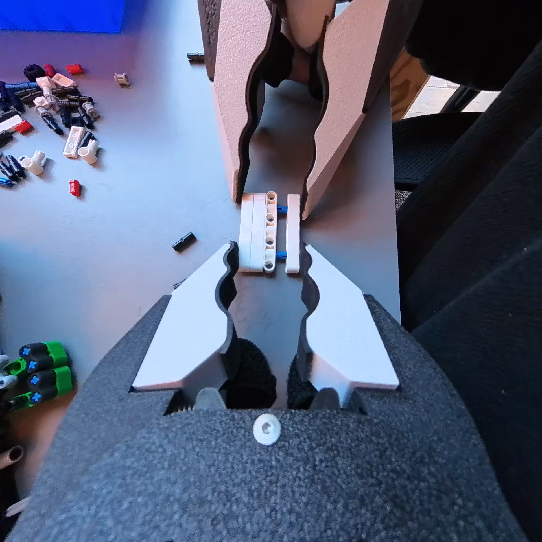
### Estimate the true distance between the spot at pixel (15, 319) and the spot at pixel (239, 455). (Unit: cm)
18 centimeters

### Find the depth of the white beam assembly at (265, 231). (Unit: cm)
15 centimeters

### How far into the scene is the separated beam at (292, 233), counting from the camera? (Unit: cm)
15 centimeters

